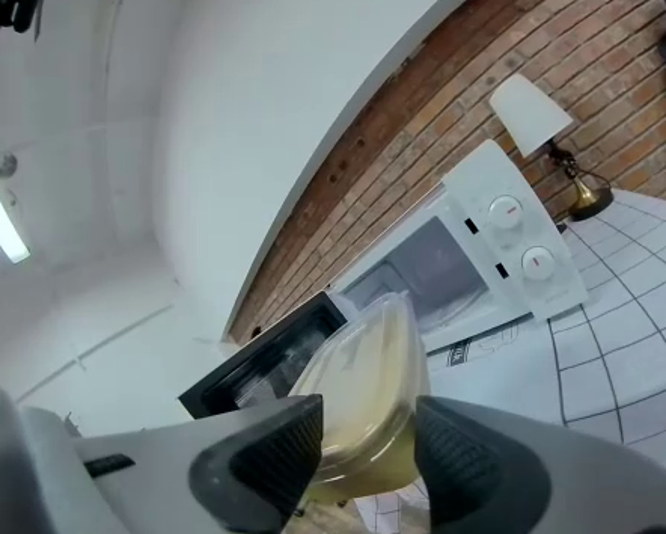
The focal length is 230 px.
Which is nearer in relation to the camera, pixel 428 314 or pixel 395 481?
pixel 395 481

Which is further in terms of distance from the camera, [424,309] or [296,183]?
[296,183]

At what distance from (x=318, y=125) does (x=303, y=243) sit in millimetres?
592

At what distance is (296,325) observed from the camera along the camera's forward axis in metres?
0.446

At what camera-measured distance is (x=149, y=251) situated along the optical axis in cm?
267.7

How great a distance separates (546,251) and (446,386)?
0.249 m

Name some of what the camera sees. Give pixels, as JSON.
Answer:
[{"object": "container", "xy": [366, 388]}]

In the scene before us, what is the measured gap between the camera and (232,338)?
253.4 cm

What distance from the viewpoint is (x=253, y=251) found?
1.260 meters

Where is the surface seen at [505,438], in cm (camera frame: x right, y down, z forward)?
(5.4, 5.5, 4.9)

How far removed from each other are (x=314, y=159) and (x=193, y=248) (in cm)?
153.6

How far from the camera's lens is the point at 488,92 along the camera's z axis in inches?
19.25

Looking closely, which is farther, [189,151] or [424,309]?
[189,151]

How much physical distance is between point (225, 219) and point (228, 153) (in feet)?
1.304

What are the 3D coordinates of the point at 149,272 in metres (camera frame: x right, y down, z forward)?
(-2.325, 0.022, 2.545)

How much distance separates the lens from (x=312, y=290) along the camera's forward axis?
129.7cm

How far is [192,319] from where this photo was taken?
2.466 meters

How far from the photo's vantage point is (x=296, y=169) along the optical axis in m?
0.864
